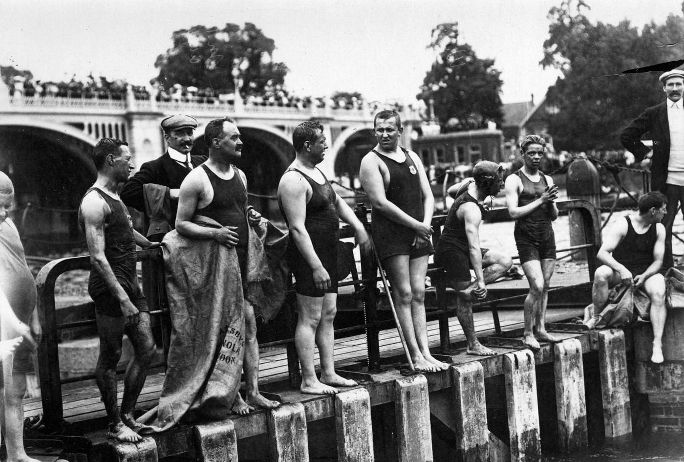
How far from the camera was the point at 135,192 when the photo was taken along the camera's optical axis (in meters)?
5.84

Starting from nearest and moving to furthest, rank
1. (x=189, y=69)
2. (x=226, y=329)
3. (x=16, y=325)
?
1. (x=16, y=325)
2. (x=226, y=329)
3. (x=189, y=69)

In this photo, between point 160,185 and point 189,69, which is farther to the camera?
point 189,69

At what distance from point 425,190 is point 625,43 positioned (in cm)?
2344

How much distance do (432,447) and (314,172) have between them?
280cm

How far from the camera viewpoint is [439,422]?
6930 mm

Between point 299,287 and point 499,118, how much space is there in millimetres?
56934

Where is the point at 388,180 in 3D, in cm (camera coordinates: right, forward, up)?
(35, 611, 38)

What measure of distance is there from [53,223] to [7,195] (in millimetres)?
31301

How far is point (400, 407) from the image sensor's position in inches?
236

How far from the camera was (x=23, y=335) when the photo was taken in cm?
385

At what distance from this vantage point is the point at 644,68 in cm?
534

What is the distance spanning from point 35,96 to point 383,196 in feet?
106

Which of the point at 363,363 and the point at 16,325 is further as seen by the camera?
the point at 363,363

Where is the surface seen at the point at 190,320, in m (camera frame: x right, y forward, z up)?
(-0.95, 5.10, -0.57)

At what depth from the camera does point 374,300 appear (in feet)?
21.2

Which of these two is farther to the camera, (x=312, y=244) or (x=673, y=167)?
(x=673, y=167)

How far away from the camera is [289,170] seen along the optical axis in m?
5.59

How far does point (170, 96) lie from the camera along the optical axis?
37.6 m

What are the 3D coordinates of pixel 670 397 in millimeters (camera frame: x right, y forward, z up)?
(3169, 7797, -1602)

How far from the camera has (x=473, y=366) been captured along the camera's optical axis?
6461mm

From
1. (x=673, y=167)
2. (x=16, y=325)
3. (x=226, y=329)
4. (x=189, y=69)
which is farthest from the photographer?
(x=189, y=69)

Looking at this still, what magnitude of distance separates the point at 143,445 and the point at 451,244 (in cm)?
321
